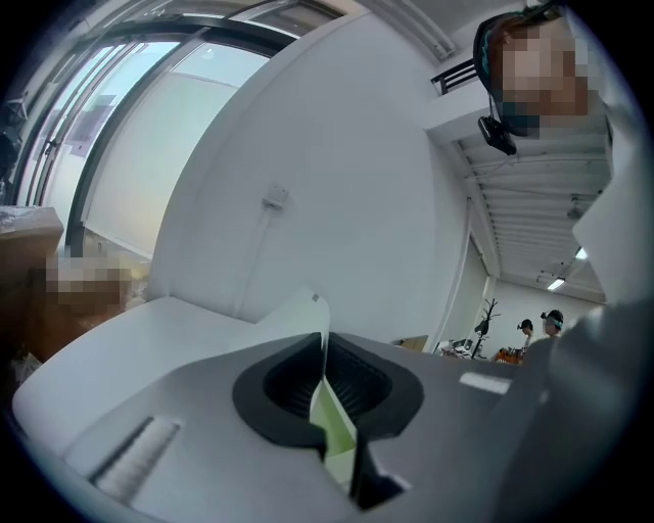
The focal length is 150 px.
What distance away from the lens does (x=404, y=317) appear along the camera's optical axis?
1.038 metres

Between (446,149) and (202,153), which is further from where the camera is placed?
(446,149)

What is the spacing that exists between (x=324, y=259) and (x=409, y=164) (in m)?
0.896

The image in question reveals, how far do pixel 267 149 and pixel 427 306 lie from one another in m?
1.590

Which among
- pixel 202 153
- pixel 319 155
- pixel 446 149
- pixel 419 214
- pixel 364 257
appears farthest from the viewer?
pixel 446 149

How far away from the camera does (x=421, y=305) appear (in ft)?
3.750

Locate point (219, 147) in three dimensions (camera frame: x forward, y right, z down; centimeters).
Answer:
(43.8, -39.9, -41.9)

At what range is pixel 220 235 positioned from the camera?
1.644ft

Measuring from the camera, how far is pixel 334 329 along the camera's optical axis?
76.5cm

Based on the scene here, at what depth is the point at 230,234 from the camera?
0.518 metres

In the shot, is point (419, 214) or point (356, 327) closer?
point (356, 327)

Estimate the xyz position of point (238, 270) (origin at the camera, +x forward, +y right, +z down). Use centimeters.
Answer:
(54.5, -33.2, 4.3)

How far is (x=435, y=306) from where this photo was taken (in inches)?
51.75

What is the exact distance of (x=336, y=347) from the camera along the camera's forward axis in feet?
0.303

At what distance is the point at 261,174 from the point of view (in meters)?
0.534

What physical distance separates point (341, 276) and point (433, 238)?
0.927 metres

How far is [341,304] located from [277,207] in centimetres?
54.5
